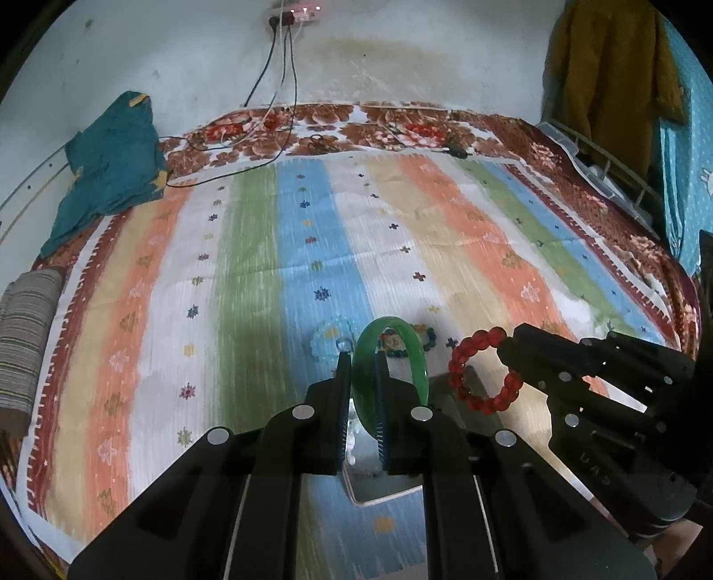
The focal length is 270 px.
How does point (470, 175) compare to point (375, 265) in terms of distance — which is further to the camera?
point (470, 175)

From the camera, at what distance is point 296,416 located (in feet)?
0.25

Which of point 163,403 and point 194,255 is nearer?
point 163,403

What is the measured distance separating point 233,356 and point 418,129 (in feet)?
2.86

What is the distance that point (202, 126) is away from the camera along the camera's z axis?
0.72 metres

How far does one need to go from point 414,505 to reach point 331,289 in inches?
11.33

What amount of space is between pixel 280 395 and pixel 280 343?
68 millimetres

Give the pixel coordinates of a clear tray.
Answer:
(383, 484)

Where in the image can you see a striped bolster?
(22, 344)

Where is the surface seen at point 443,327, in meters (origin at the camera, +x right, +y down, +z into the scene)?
(0.107, 0.043, 0.345)

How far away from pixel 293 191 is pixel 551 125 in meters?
1.28

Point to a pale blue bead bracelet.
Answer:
[330,337]

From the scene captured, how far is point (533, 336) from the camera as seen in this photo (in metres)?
0.13

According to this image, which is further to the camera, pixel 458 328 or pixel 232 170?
pixel 232 170

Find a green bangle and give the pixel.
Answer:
(412,346)

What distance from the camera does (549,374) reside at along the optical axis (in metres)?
0.11

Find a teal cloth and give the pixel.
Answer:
(112, 169)

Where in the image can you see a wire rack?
[615, 178]

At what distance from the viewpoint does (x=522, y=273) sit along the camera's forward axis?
42.2 cm

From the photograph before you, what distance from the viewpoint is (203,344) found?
0.991 feet

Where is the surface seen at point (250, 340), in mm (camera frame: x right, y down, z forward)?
(-137, 57, 315)

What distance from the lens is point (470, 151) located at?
2.570 feet

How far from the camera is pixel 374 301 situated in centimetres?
36.8
